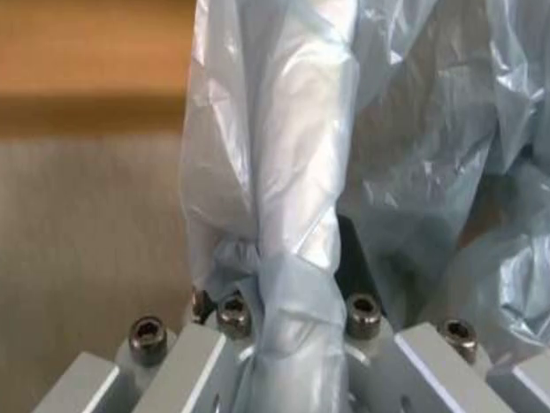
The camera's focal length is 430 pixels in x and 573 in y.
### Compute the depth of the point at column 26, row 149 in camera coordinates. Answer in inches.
approx. 13.7 inches

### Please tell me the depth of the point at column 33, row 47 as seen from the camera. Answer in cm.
approx. 31.3 centimeters

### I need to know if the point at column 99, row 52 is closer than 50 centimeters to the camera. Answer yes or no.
yes

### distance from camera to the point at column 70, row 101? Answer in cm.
approx. 31.8 centimeters

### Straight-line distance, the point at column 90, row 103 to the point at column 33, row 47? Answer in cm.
approx. 5.2 centimeters

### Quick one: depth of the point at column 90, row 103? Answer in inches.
approx. 12.9 inches

